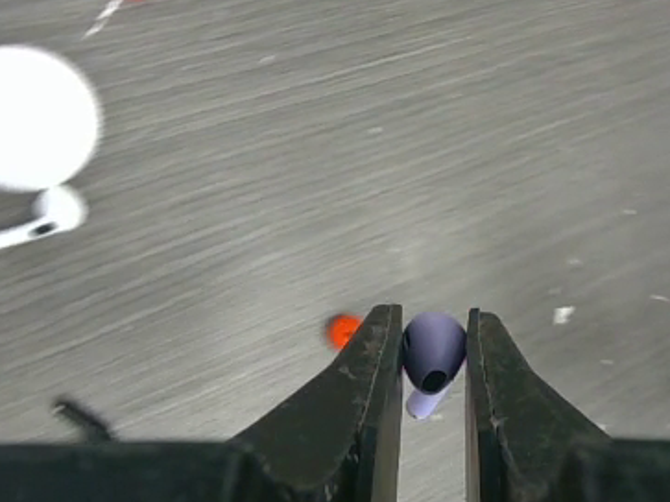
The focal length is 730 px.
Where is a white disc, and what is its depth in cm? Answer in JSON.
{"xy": [13, 117], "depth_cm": 23.8}
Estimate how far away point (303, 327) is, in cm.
30.0
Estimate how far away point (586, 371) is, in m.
0.366
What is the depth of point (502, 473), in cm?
6.7
